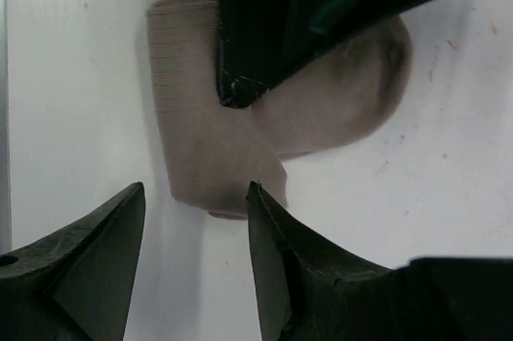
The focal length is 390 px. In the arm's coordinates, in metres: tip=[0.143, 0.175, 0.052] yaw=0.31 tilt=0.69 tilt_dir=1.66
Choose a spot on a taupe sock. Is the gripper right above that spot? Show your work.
Taupe sock: pixel (217, 152)
Going straight down, the gripper lands at: (189, 179)
Error right in the image ≈ 0.012 m
Error up in the image ≈ 0.013 m
Image right, in the arm's axes = (cos(yaw), sin(yaw)) = (cos(0.31), sin(0.31)) = (0.952, 0.305)
Image up, in the arm's axes = (-sin(yaw), cos(yaw)) = (-0.305, 0.952)
Move = error right × image right + error up × image up = 0.012 × (0.952, 0.305) + 0.013 × (-0.305, 0.952) = (0.007, 0.016) m
New position = tip + move = (0.143, 0.175) + (0.007, 0.016) = (0.150, 0.191) m
Distance to move = √(0.007² + 0.016²) = 0.017 m
Lined up (within 0.02 m)? 0.017 < 0.02, so yes
